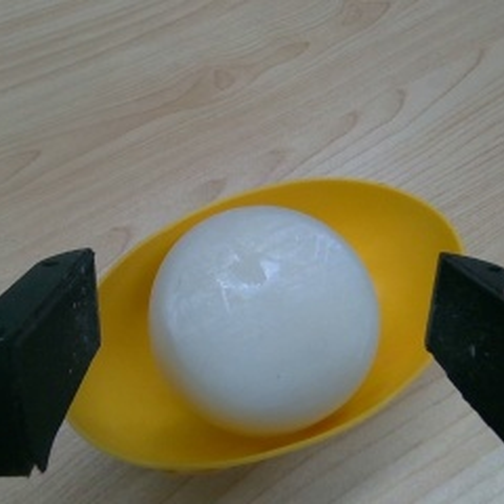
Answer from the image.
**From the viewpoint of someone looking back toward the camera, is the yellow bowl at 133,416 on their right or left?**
right

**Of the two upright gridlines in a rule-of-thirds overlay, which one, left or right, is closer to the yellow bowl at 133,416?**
left

